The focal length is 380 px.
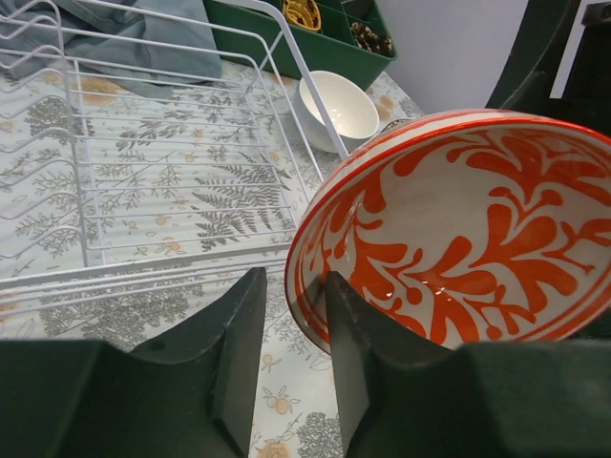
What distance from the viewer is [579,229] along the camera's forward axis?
129 millimetres

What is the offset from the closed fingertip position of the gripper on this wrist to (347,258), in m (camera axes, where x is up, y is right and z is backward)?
(0.008, 0.021, -0.004)

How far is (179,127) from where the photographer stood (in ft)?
1.426

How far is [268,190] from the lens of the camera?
44.6 centimetres

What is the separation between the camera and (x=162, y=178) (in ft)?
1.287

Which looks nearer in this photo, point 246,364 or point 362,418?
point 362,418

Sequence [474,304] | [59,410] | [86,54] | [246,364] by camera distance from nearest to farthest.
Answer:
[59,410], [246,364], [474,304], [86,54]

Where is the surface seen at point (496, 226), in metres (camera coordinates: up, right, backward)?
(0.002, 0.078, -0.146)

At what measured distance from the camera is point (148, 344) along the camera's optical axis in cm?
7.8

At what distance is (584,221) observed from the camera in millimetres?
127

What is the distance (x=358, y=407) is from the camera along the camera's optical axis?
6.4cm

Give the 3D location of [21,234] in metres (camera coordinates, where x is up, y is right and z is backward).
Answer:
(-0.001, -0.231, -0.310)

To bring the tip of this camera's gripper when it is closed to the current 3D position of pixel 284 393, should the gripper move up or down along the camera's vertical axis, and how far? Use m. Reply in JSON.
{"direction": "down", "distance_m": 0.127}

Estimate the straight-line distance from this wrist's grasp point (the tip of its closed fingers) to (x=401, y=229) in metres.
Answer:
0.048

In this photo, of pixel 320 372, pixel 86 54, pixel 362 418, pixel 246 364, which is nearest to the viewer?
pixel 362 418

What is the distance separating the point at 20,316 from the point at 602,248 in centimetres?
35.6

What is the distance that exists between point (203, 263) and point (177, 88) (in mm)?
238

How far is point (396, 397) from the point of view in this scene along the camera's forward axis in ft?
0.166

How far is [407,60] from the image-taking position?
2.320ft

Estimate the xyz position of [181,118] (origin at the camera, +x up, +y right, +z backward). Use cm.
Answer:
(13.5, -13.8, -44.2)

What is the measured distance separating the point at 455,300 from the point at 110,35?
1.375 feet

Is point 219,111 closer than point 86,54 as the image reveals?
No

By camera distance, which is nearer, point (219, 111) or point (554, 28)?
point (554, 28)

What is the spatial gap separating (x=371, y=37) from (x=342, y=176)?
1.945 ft

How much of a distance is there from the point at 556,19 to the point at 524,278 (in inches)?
4.86

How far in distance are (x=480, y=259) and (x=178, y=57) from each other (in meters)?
0.420

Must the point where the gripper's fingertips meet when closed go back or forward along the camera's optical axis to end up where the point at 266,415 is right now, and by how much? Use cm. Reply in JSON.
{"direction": "forward", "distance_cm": 17.2}
